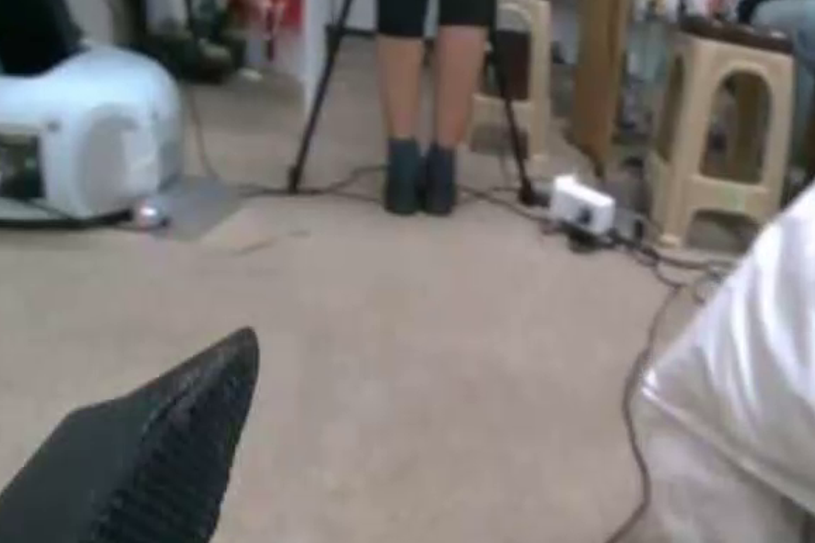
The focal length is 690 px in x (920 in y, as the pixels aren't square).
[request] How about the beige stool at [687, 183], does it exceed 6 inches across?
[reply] Yes
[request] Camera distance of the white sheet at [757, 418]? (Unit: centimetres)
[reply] Roughly 66.0 centimetres
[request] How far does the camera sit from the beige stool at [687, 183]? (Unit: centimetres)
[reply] Roughly 180.9 centimetres
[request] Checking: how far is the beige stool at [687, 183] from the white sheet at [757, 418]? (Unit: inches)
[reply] Roughly 48.6 inches
